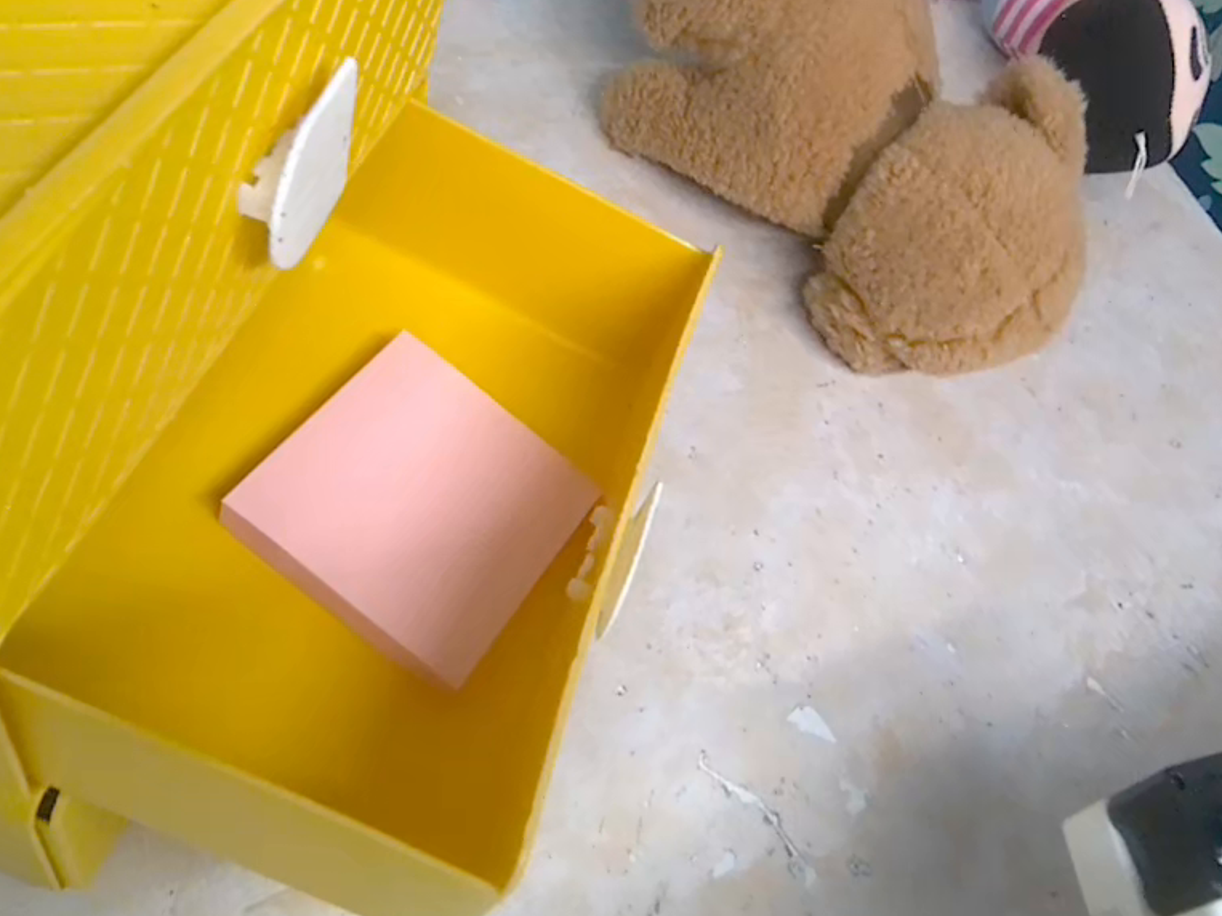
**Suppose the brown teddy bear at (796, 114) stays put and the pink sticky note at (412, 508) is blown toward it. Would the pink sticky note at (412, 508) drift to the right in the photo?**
yes

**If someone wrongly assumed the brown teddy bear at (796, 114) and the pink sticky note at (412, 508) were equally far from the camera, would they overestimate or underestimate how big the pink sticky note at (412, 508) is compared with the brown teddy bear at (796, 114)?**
overestimate

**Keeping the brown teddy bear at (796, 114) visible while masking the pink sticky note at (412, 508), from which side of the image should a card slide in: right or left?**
left

